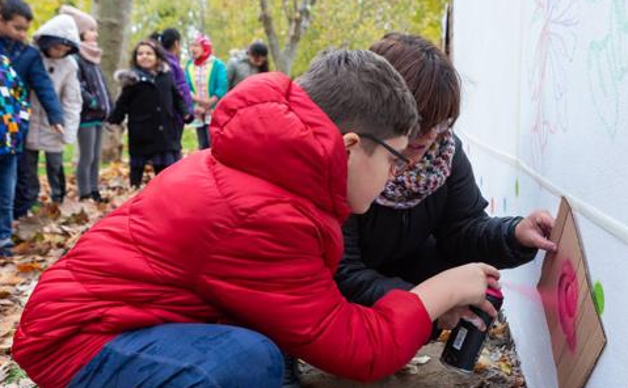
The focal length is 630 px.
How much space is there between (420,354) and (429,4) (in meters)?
9.23

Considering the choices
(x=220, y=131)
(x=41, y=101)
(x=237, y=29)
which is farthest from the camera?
(x=237, y=29)

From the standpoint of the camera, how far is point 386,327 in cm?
142

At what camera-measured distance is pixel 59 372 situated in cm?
140

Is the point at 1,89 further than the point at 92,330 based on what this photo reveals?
Yes

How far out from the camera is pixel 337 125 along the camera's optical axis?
140cm

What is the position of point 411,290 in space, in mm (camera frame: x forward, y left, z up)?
(1600, -247, -245)

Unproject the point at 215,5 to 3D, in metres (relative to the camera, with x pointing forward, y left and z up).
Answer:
(27.68, 4.25, 8.15)

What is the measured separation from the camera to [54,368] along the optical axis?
4.62ft

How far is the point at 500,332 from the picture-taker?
2.63m

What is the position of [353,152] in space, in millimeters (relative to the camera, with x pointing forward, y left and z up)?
(1398, -87, 91)

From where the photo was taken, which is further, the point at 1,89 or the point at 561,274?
the point at 1,89

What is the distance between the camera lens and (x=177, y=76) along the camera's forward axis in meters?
5.92

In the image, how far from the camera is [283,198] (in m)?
1.29

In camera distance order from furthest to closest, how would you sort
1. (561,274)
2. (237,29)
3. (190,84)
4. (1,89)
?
(237,29) > (190,84) > (1,89) > (561,274)

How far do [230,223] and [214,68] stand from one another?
20.1ft

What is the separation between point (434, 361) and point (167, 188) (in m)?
1.40

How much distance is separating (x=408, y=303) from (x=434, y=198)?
0.64m

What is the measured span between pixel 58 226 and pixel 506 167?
331 centimetres

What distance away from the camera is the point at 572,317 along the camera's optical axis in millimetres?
1488

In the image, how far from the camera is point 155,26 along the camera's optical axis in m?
37.1

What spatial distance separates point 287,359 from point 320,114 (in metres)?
1.02
